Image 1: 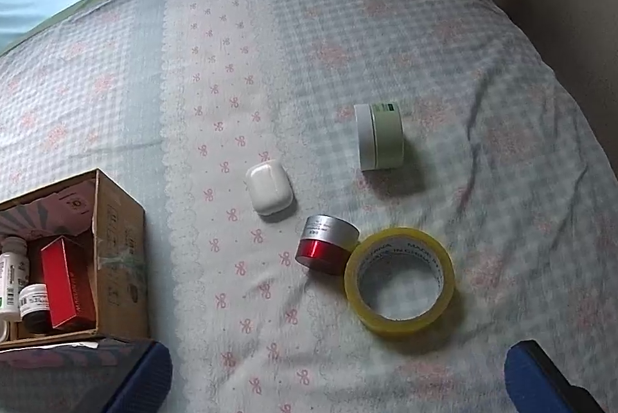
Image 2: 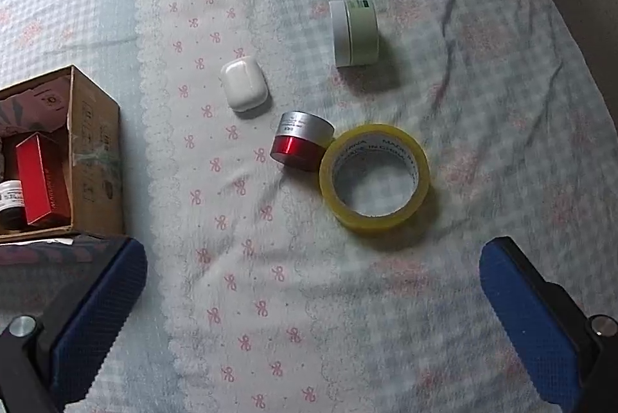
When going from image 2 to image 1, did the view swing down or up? Up
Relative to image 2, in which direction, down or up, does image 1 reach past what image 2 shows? Up
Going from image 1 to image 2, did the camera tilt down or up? Down
